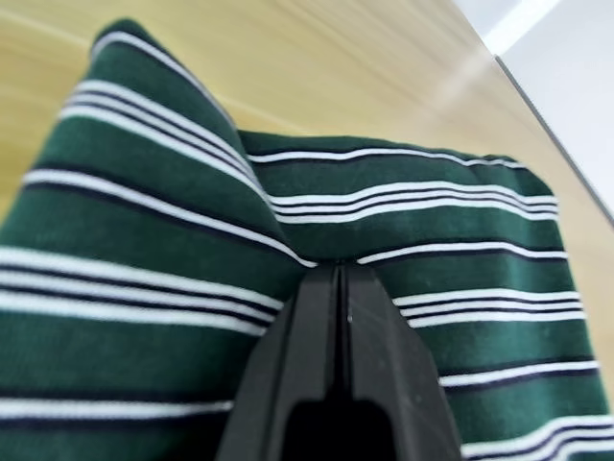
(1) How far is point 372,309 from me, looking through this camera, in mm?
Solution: About 69mm
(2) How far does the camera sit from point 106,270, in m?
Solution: About 0.068m
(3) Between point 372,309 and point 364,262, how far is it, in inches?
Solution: About 1.5in
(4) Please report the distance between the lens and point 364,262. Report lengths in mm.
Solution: About 104mm
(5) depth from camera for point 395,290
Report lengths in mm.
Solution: About 103mm
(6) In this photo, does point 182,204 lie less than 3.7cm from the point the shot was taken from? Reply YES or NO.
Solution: NO
